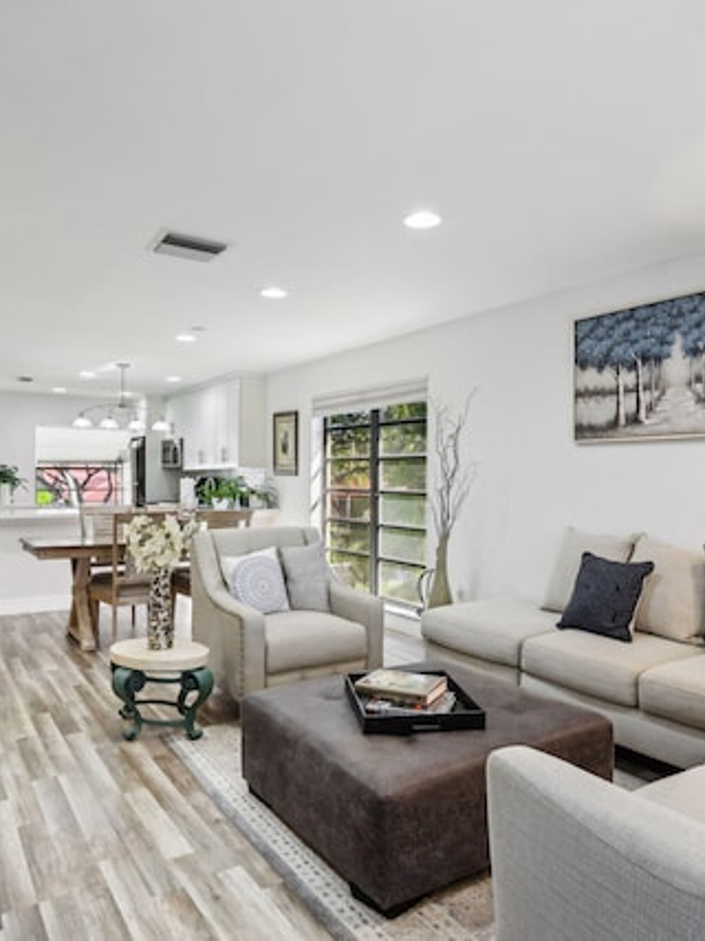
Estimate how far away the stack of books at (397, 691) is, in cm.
254.9
